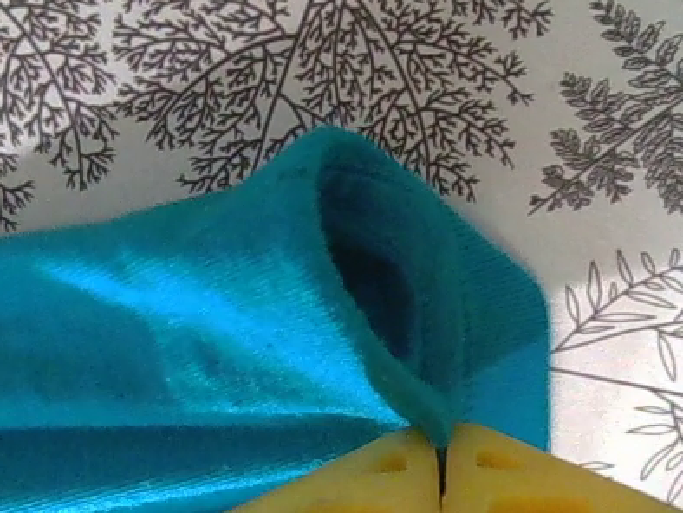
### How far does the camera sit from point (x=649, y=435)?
It's about 0.119 m away.

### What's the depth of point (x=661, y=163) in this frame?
Somewhere near 0.101 m.

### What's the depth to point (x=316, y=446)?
Around 0.116 m.

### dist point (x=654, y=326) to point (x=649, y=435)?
It comes to 0.022 m.

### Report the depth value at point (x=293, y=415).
Depth: 0.115 m.

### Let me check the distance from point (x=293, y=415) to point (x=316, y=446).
roughly 0.007 m

